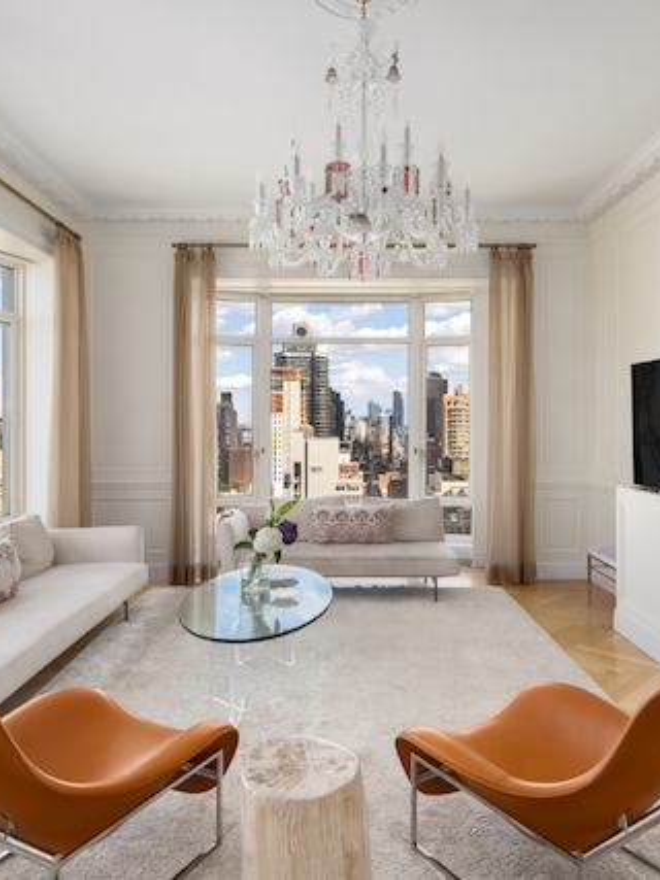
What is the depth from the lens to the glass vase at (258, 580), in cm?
325.4
